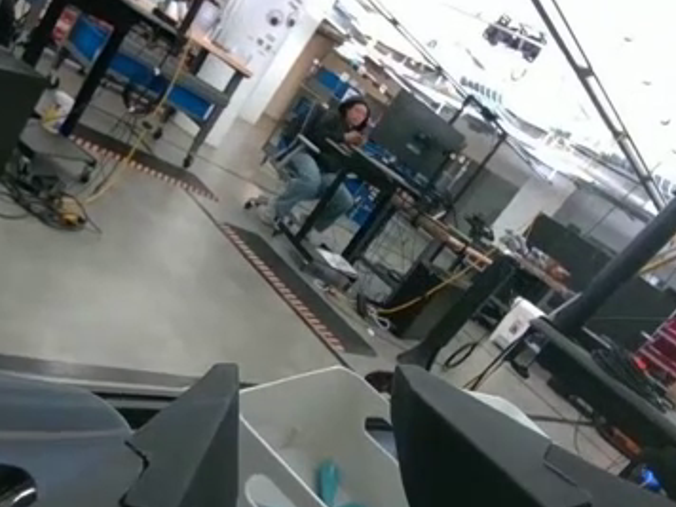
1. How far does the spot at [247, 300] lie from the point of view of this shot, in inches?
It's 126.9 in away.
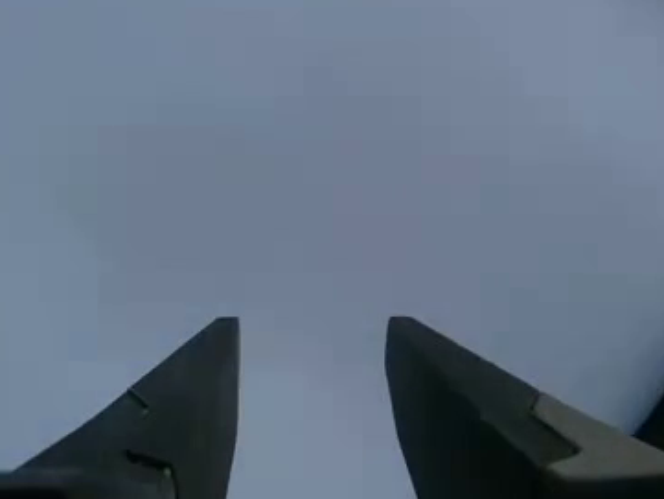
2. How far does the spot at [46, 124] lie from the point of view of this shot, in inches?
It's 7.3 in away.
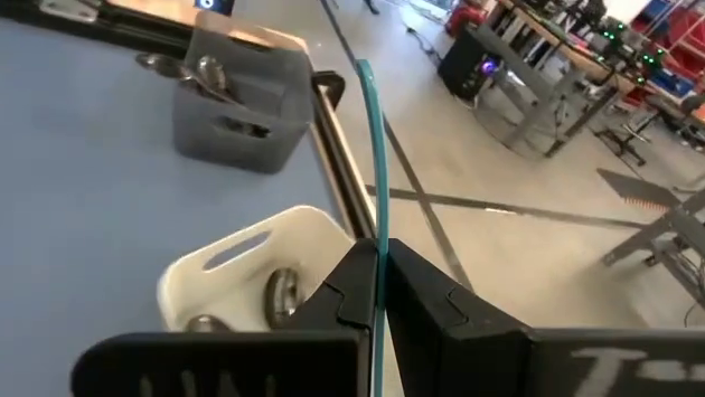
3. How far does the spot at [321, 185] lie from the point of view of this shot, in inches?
It's 17.4 in away.
